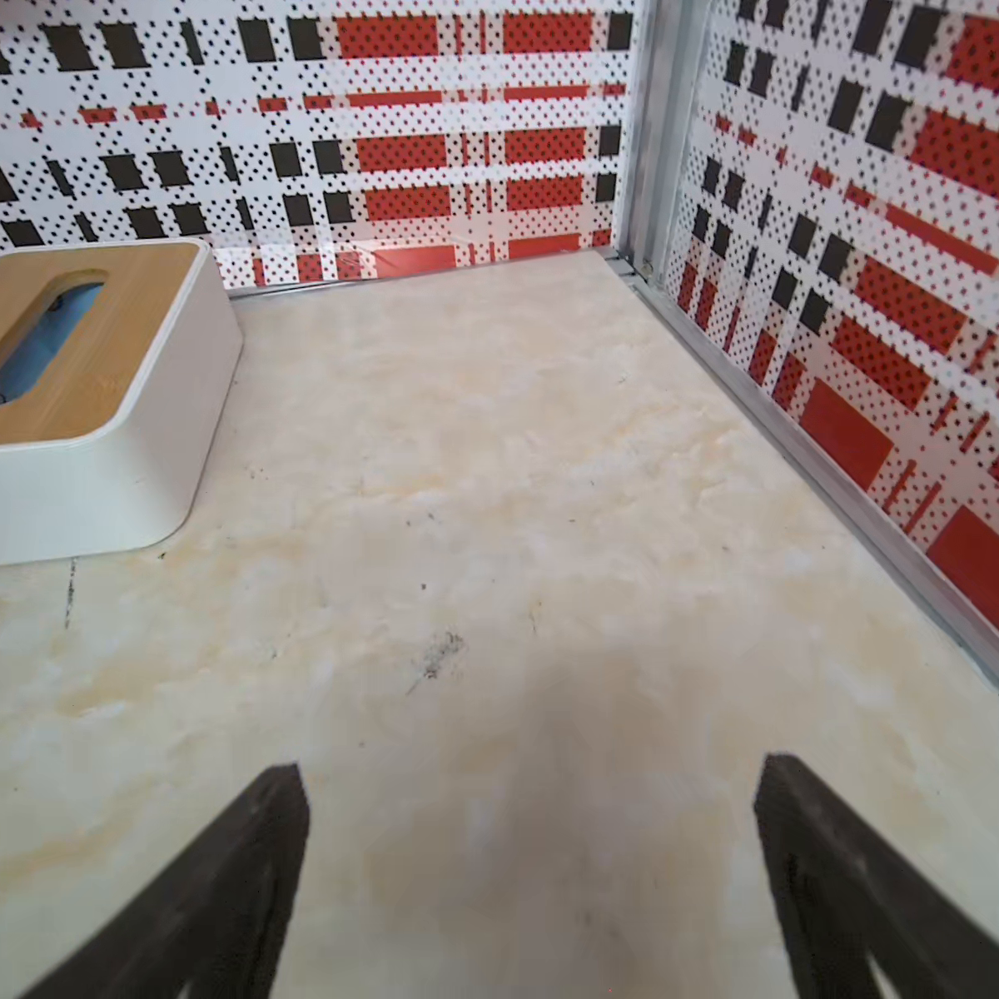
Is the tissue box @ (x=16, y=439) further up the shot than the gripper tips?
yes

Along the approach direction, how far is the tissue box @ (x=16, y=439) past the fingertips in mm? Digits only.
141

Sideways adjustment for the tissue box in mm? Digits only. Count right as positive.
-202

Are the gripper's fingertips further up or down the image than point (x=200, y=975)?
up

